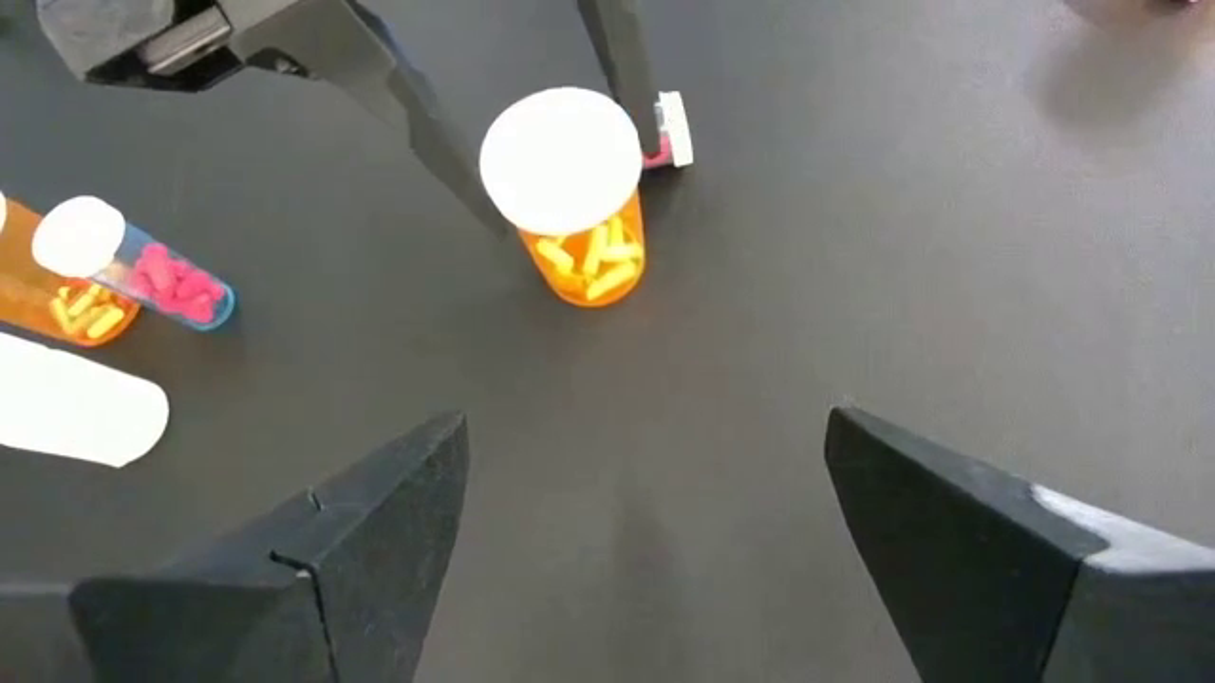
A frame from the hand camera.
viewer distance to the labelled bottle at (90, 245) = 19.7 cm
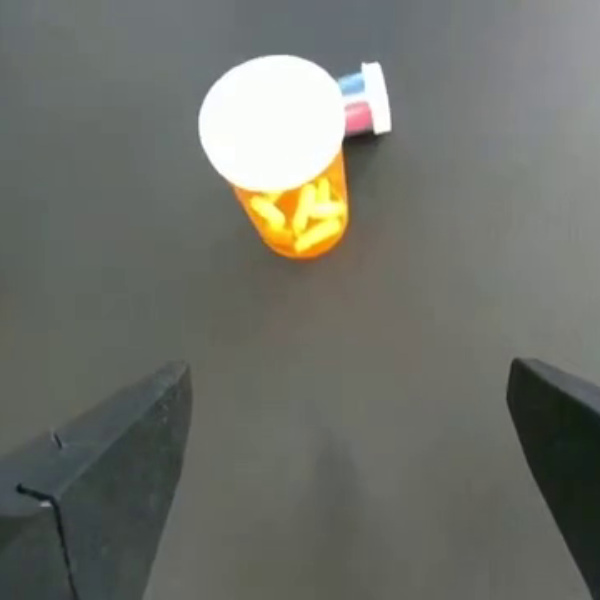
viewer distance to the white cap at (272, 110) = 16.7 cm
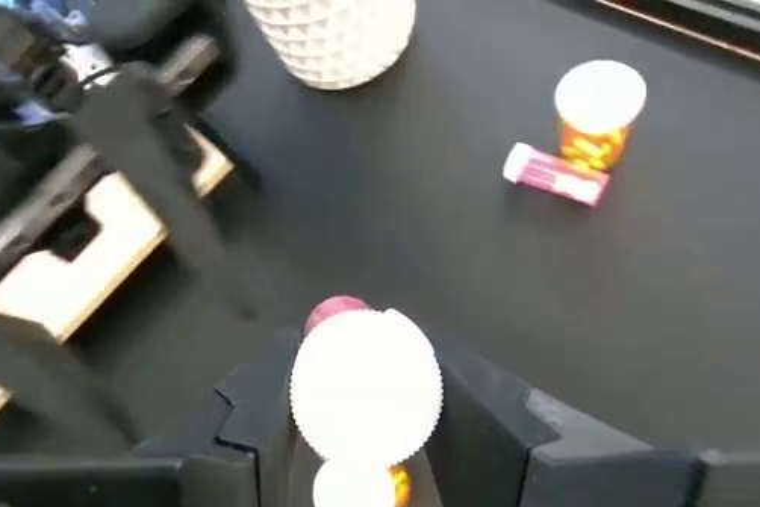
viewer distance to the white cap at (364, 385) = 7.9 cm
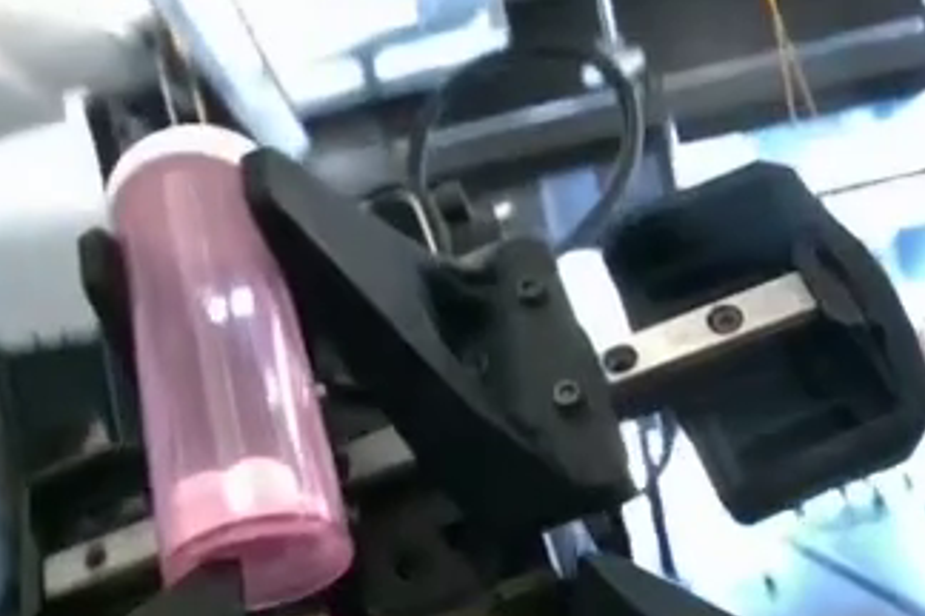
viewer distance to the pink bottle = 10.8 cm
